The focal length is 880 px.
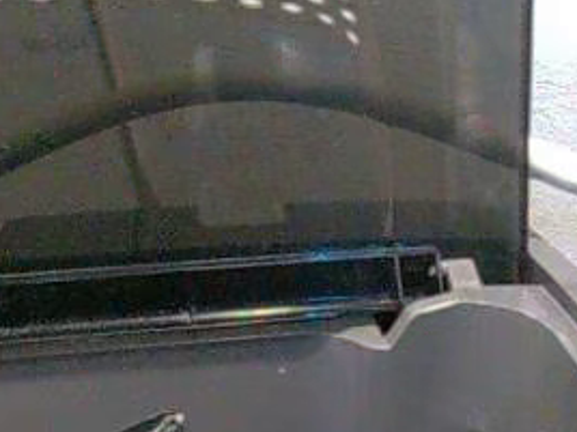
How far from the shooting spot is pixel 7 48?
38.5 centimetres

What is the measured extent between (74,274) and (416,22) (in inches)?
7.39

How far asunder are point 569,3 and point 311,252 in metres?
0.269

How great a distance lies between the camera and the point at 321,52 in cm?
39.5

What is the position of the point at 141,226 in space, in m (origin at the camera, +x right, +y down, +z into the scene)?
(-0.069, 0.006, 0.420)

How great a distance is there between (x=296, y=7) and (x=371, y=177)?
84 millimetres

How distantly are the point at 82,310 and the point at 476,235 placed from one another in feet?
0.625

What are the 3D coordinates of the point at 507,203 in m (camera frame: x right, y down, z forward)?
(0.105, -0.006, 0.421)

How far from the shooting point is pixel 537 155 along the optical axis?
42.6 centimetres

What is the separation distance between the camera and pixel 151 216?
0.419 meters

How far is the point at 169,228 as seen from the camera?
422 mm

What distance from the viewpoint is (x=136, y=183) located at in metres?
0.412

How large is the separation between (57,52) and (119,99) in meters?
0.032

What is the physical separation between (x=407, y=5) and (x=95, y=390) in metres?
0.221

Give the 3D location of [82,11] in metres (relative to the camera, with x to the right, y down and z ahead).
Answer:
(-0.085, -0.083, 0.382)

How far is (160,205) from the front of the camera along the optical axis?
417mm

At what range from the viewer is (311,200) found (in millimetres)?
421

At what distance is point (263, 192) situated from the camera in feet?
1.371
